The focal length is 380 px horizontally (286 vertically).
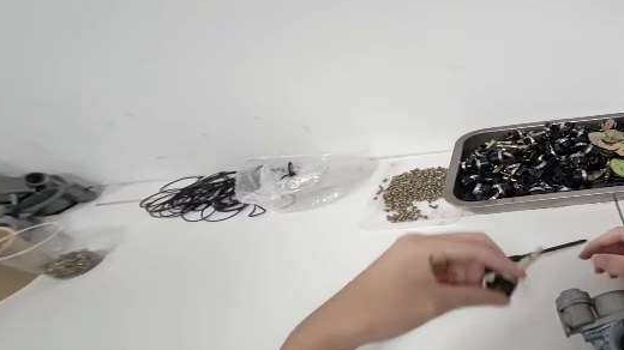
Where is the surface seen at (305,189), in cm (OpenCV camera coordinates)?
(-0.9, 2.6, 60.2)

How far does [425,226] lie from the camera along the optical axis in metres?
0.456

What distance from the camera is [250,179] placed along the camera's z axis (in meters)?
0.644

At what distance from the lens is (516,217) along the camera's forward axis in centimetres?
40.4

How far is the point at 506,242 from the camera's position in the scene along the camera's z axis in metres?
0.362

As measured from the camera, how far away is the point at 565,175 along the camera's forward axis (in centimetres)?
37.0

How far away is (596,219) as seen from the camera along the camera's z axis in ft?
1.117

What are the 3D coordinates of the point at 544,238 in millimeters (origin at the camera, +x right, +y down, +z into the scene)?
(210, 90, 345)

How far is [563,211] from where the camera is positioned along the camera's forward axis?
0.377 m

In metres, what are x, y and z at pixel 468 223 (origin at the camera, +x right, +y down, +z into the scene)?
(0.157, 0.077, 0.429)

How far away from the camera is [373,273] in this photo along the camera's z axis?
0.826 feet

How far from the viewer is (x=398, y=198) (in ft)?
1.764
